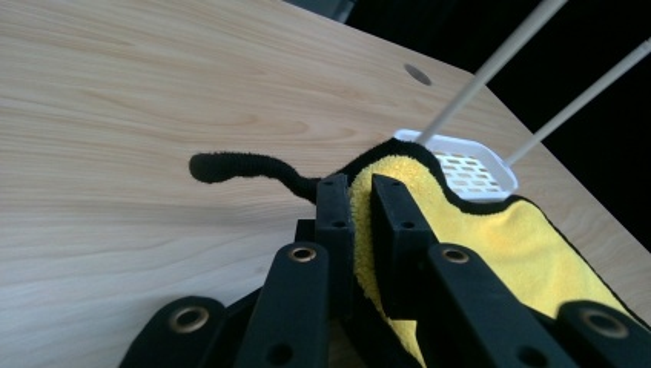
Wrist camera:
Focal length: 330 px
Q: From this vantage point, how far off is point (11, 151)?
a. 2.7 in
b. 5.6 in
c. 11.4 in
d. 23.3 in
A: b
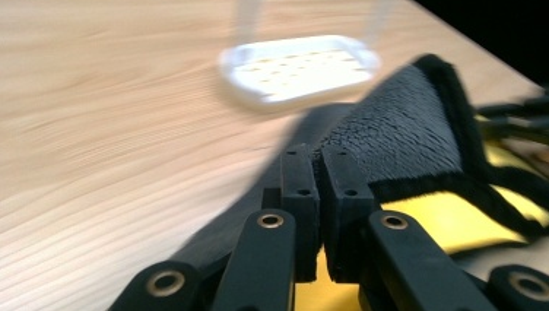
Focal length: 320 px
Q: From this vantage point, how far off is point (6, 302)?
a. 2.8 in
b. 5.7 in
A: b
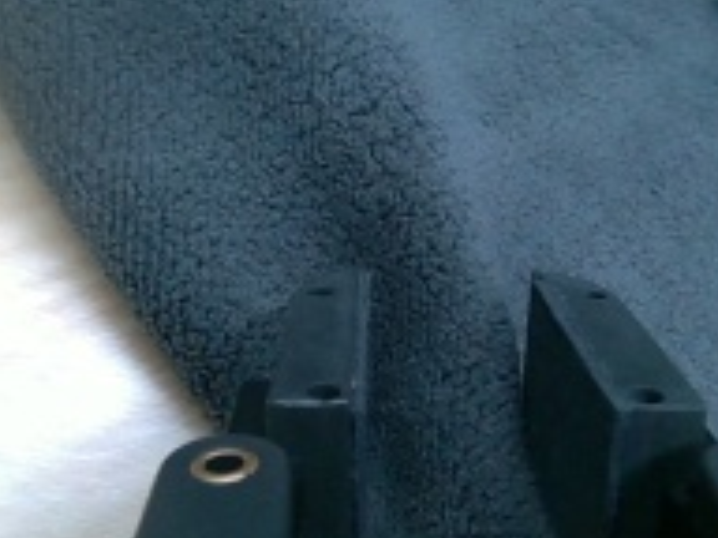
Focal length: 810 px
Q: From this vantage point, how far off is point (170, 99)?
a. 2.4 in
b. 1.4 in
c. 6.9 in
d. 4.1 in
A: d
